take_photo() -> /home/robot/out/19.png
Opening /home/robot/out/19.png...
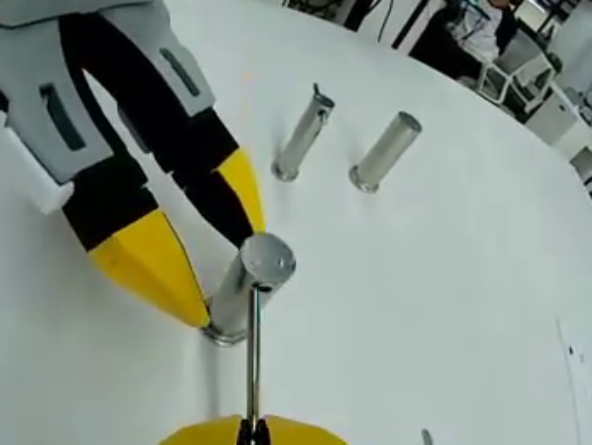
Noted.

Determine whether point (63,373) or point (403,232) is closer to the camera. point (63,373)
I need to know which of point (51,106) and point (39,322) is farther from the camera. point (39,322)
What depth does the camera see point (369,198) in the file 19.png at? roughly 264mm
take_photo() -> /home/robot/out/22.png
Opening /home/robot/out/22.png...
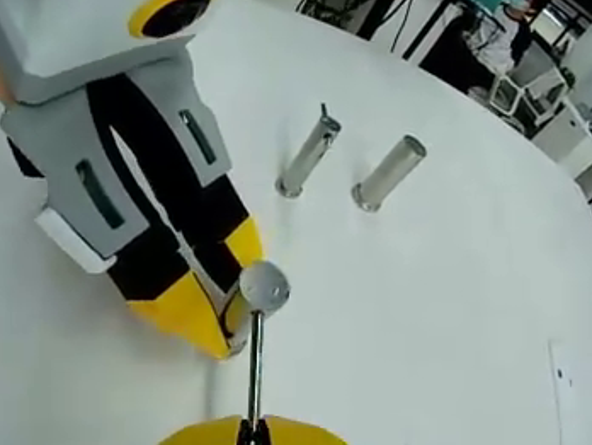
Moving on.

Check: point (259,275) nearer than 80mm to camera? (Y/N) N
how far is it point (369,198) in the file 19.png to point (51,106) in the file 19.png roughly 217mm
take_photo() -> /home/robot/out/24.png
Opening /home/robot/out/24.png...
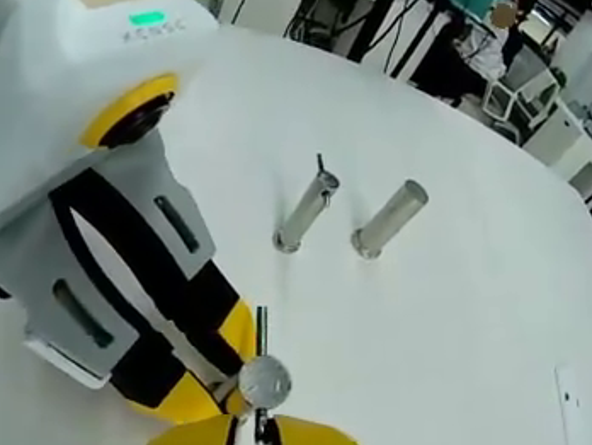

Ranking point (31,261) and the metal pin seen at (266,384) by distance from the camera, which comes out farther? the metal pin seen at (266,384)
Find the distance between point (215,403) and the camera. roughly 125mm
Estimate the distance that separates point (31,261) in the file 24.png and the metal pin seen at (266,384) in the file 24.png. roughly 86mm
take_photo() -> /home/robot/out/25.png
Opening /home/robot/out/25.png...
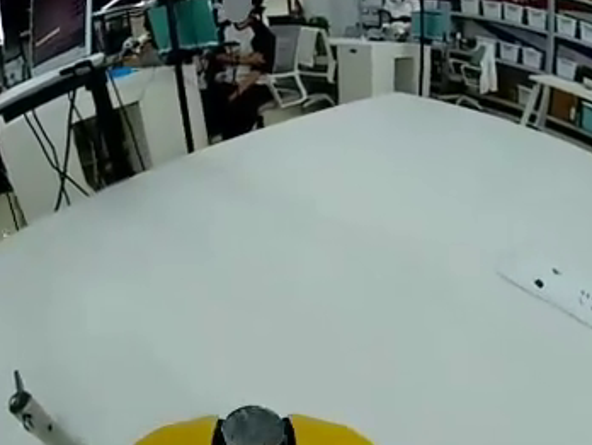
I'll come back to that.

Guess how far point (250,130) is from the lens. roughly 2316mm
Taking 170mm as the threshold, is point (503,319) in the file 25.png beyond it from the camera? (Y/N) Y
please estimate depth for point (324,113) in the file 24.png roughly 359mm
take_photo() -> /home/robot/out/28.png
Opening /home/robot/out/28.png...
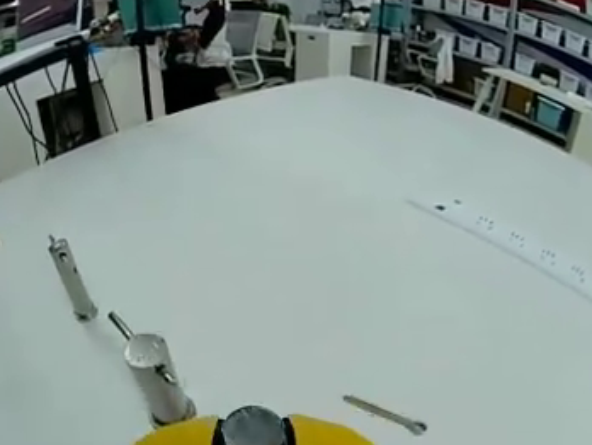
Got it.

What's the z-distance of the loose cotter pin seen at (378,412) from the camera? roughly 182mm
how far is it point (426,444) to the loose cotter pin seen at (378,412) roughly 35mm
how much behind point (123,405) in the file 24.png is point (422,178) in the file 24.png roughly 225mm
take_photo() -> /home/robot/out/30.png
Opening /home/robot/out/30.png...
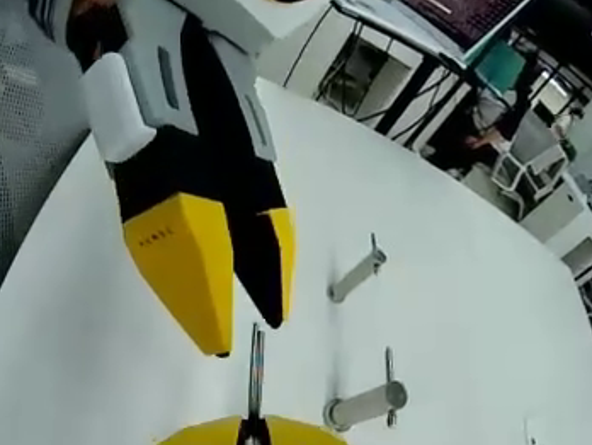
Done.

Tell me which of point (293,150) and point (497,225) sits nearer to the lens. point (293,150)
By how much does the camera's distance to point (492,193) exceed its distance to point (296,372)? roughly 2860mm
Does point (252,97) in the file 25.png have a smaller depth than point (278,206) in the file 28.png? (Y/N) N
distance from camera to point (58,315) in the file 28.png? roughly 214mm
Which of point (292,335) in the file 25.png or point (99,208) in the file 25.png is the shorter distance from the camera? point (292,335) in the file 25.png
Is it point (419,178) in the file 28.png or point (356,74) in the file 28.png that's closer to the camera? point (419,178) in the file 28.png
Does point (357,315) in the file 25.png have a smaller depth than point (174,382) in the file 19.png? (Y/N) N
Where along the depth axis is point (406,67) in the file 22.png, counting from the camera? roughly 507mm
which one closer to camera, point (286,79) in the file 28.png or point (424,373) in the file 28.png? point (424,373) in the file 28.png
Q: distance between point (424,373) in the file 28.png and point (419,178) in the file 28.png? roughly 289mm
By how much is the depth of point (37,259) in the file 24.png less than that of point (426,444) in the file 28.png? 79mm
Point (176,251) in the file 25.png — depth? roughly 309mm
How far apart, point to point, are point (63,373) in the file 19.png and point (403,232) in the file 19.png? roughly 232mm
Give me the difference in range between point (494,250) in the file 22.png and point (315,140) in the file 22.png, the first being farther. roughly 131mm
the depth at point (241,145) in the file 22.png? roughly 251mm
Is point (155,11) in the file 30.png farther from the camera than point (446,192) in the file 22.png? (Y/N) N
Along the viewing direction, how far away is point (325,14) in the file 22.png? roughly 2219mm
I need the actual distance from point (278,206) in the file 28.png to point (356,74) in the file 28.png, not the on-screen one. roughly 3694mm
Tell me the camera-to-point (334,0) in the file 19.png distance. roughly 2111mm
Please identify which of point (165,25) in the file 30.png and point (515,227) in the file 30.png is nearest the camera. point (165,25) in the file 30.png
